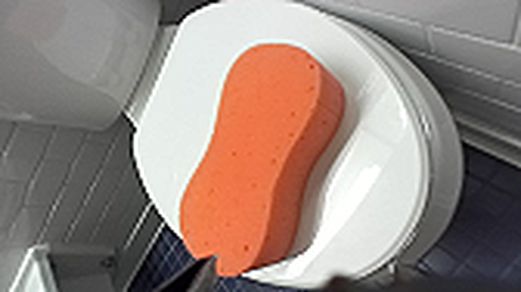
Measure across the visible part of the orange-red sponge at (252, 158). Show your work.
Actual size ≈ 10.3 cm
Endpoints: (211, 142), (306, 180)
Apparent size = √((306 - 211)² + (180 - 142)²) = 102 px
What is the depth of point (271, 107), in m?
0.25
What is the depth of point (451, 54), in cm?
30.9
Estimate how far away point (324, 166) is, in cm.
27.2
